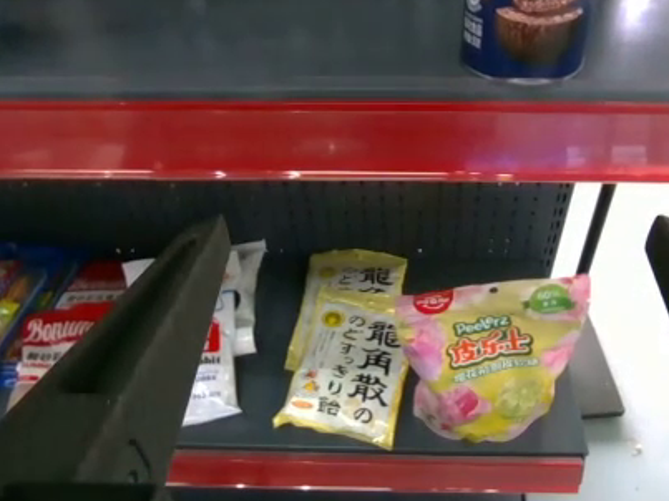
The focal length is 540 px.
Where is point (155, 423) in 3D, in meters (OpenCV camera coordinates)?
(-0.028, 0.028, 0.091)

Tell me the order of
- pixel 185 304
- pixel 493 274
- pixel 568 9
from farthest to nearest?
pixel 493 274 > pixel 568 9 > pixel 185 304

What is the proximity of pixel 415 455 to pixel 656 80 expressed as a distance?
451mm

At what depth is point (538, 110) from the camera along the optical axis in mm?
262

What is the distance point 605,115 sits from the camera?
10.21 inches

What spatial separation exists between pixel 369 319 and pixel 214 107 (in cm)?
44.3

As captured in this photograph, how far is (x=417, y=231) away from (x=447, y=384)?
0.272m

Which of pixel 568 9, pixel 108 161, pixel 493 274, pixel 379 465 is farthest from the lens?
pixel 493 274

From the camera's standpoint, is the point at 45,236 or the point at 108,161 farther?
the point at 45,236

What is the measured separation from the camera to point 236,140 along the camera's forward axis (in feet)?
0.938

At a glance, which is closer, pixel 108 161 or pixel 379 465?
pixel 108 161

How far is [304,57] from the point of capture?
31.0 centimetres

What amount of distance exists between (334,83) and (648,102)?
0.157 meters

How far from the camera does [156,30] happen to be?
1.165 ft

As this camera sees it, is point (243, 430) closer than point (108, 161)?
No

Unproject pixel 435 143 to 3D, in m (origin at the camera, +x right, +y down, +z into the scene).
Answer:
(0.051, -0.054, 0.273)

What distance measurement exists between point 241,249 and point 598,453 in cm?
91.4

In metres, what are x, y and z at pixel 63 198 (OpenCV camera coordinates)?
(-0.367, -0.072, 0.796)

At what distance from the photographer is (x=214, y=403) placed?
628 millimetres

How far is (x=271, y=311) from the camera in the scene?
728 millimetres

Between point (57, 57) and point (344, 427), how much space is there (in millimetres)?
433

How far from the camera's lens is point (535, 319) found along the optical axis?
48.8cm

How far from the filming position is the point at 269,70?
301 millimetres
